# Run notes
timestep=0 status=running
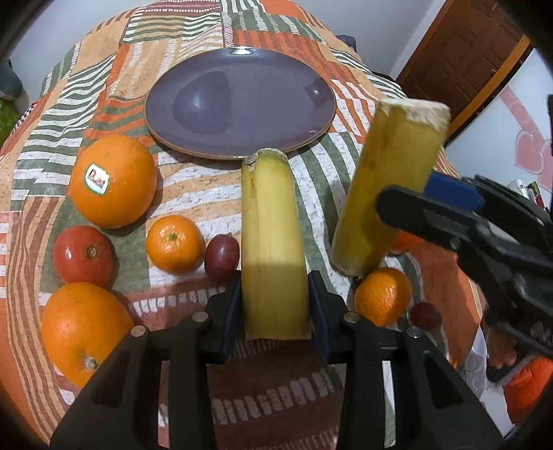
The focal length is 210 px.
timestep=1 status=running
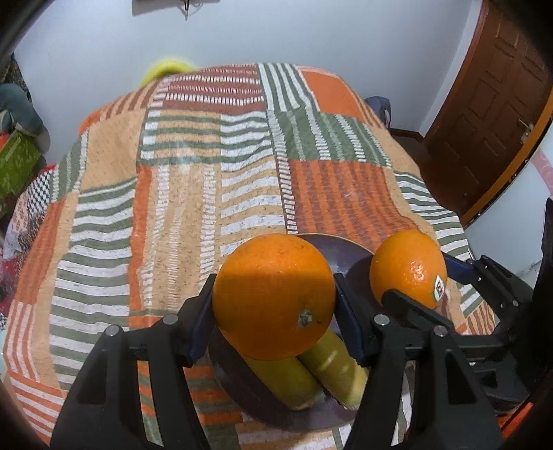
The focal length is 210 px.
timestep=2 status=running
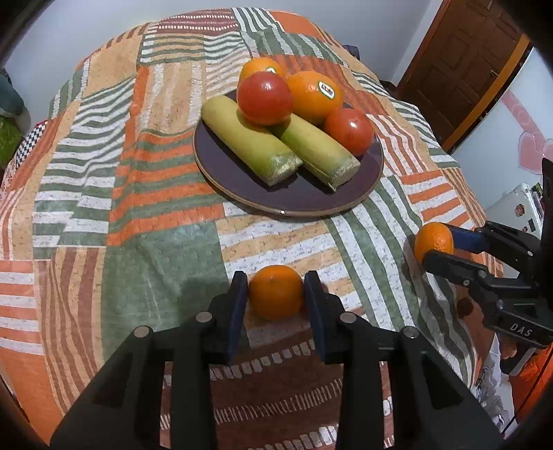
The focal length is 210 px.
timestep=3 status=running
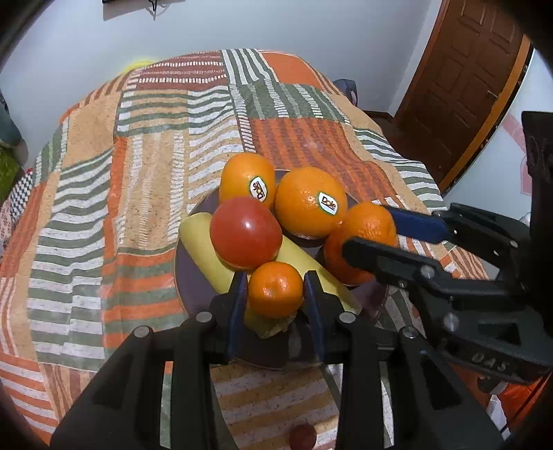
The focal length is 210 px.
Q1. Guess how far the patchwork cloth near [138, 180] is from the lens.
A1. The camera is 21.4 centimeters from the patchwork cloth near [138, 180].

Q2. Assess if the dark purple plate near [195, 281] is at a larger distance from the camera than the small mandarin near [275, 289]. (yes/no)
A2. Yes.

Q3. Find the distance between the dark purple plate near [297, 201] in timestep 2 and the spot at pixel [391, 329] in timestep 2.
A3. roughly 12.8 centimeters

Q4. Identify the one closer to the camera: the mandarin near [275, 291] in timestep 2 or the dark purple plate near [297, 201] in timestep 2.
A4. The mandarin is closest.

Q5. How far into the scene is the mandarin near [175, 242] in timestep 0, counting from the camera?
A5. Its depth is about 10.3 centimeters.

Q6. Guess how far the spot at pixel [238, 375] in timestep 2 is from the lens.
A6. It's 10.6 centimeters away.

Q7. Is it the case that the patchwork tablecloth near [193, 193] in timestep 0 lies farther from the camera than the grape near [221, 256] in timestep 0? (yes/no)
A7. Yes.

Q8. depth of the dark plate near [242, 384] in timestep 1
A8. Approximately 14.0 centimeters.

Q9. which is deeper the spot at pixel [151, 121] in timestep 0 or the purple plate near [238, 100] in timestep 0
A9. Looks like the purple plate near [238, 100] in timestep 0.

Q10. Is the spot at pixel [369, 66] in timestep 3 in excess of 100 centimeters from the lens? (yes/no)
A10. Yes.

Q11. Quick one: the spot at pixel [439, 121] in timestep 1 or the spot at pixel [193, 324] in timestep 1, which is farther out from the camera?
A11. The spot at pixel [439, 121] in timestep 1 sits farther back.

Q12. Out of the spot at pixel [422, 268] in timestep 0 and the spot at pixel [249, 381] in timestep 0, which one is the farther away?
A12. The spot at pixel [422, 268] in timestep 0 is further.

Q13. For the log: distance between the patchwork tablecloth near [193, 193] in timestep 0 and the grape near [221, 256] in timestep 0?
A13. It comes to 5.5 centimeters.

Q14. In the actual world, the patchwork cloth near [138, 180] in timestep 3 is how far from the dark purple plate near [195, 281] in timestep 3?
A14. approx 15.2 centimeters

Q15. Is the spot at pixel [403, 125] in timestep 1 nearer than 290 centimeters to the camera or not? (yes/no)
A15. Yes.

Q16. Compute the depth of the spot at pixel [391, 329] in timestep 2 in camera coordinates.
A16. The camera is 13.1 centimeters from the spot at pixel [391, 329] in timestep 2.

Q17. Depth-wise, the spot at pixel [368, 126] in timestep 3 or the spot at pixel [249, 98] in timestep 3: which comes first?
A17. Closer: the spot at pixel [249, 98] in timestep 3

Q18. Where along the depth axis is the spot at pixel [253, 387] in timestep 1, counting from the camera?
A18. Estimated at 13.9 centimeters.

